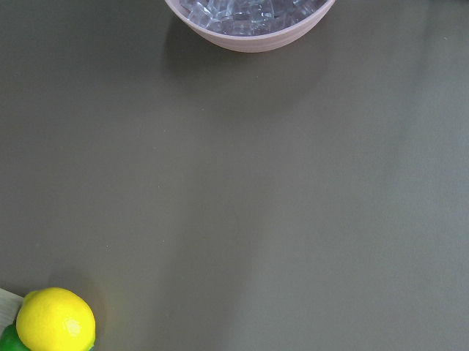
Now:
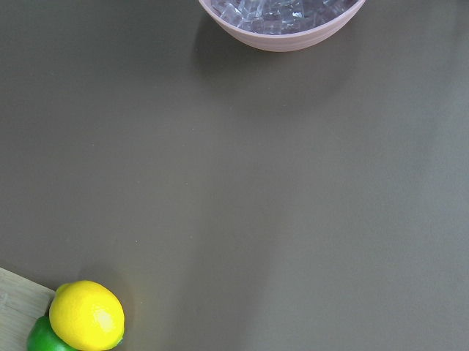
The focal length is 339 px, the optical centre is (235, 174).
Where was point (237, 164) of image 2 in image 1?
[209, 167]
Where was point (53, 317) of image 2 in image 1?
[19, 327]
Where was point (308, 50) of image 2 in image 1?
[281, 50]
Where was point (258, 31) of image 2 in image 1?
[228, 31]
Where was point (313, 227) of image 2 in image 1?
[285, 230]
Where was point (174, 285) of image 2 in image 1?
[146, 290]
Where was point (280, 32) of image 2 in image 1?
[250, 33]
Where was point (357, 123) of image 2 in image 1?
[329, 124]
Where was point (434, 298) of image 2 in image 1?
[403, 299]
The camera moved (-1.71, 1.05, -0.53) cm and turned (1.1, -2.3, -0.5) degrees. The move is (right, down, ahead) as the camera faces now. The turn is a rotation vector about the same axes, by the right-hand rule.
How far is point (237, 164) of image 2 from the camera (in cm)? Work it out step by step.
Same point in image 1: (209, 167)
Lens distortion: small
With the camera's turn undone = (209, 167) rotated by (-1.1, 2.3, 0.5) degrees = (223, 173)
Disparity in x = 223 - 237 = -14 px
Pixels from centre = 223 - 235 = -12 px
Depth = (focal length * move right - pixels from centre * move ahead) / disparity = (339 * (-1.71) - (-12) * (-0.53)) / (-14) = (-579.69 - 6.36) / (-14) = -586.05 / (-14) = 41.9 cm
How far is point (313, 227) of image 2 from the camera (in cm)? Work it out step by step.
Same point in image 1: (285, 230)
Lens distortion: small
With the camera's turn undone = (285, 230) rotated by (-1.1, 2.3, 0.5) degrees = (299, 238)
Disparity in x = 299 - 313 = -14 px
Pixels from centre = 299 - 235 = 64 px
Depth = (focal length * move right - pixels from centre * move ahead) / disparity = (339 * (-1.71) - 64 * (-0.53)) / (-14) = (-579.69 - (-33.92)) / (-14) = -545.77 / (-14) = 39.0 cm
